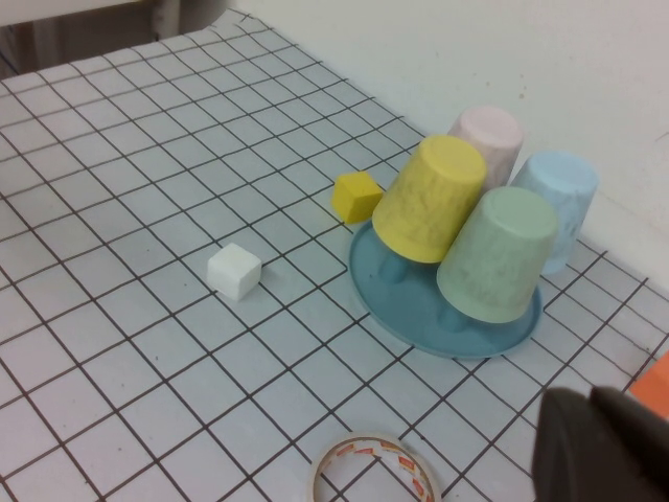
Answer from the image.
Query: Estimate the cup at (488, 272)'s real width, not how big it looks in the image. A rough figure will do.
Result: 0.07 m
